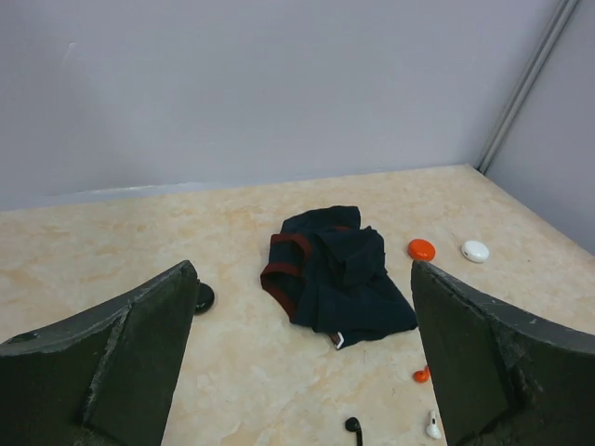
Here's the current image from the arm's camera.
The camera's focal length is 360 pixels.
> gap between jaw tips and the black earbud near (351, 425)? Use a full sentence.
The black earbud near (351, 425) is located 33.1 cm from the end effector's fingertips.
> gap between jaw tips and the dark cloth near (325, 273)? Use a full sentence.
The dark cloth near (325, 273) is located 38.4 cm from the end effector's fingertips.
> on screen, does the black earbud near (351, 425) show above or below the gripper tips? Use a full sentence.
In the image, the black earbud near (351, 425) is below the gripper tips.
